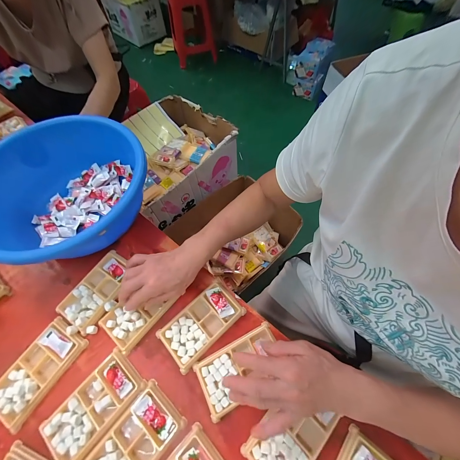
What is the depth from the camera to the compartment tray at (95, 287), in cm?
40.2
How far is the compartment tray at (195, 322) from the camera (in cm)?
36.7
